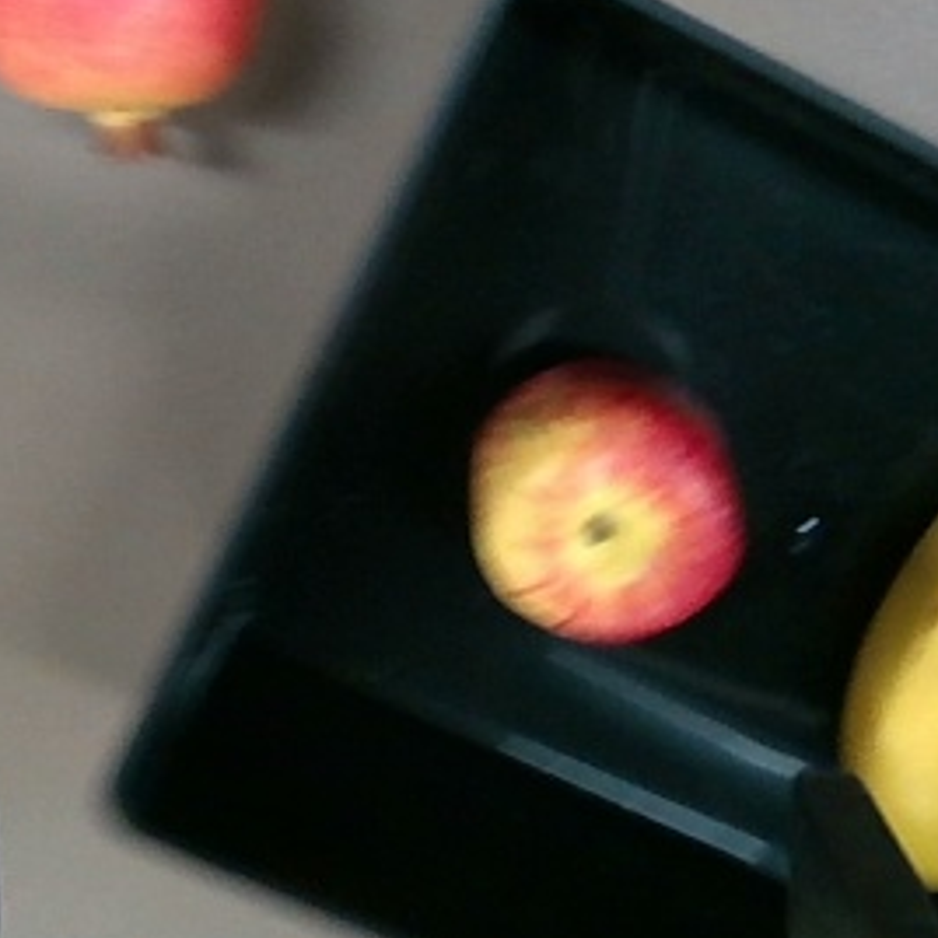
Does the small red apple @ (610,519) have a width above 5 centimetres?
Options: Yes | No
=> Yes
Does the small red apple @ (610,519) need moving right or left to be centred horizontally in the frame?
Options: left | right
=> left
